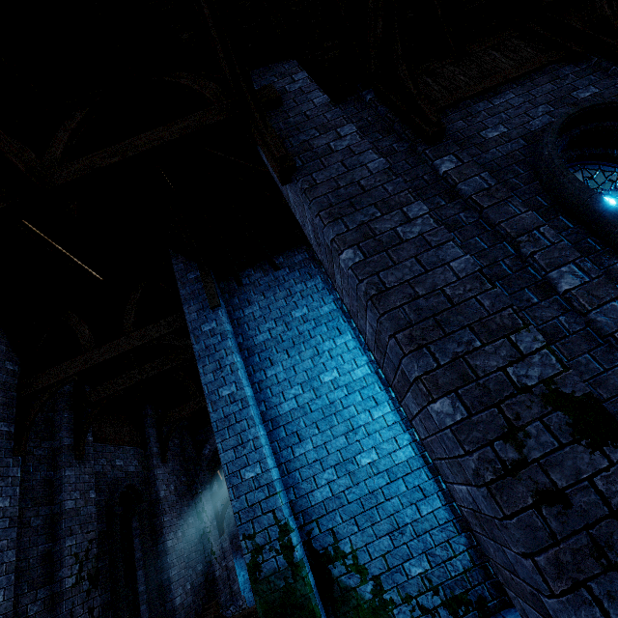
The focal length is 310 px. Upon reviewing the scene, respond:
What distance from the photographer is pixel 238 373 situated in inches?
235

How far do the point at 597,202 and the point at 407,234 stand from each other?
198 cm

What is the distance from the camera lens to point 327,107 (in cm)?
409

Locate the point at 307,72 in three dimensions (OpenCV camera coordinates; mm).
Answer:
(-23, -3749, 4906)

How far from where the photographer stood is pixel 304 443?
18.0 ft

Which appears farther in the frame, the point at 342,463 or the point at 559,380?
the point at 342,463

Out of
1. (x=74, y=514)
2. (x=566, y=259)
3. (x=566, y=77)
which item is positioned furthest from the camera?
(x=74, y=514)

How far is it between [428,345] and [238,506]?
433cm

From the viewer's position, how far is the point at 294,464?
5359 millimetres

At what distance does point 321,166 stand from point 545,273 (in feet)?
8.55

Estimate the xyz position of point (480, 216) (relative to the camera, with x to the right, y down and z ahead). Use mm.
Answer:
(1961, -1055, 3535)

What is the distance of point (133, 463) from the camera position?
34.1 ft

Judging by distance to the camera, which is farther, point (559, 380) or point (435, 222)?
point (435, 222)

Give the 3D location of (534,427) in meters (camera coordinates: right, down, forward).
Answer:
(1.51, 0.79, 2.08)

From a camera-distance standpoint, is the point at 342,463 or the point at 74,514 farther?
the point at 74,514

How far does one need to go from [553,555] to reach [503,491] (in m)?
0.37

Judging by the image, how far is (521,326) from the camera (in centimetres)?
239

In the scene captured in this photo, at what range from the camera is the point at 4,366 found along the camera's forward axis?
7180mm

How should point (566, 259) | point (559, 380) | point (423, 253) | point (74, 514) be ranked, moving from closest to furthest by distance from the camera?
point (559, 380), point (423, 253), point (566, 259), point (74, 514)

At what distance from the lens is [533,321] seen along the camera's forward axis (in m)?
2.90

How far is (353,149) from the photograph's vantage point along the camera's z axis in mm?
3633

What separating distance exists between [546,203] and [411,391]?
2.76m

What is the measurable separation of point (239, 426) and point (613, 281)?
5416 millimetres
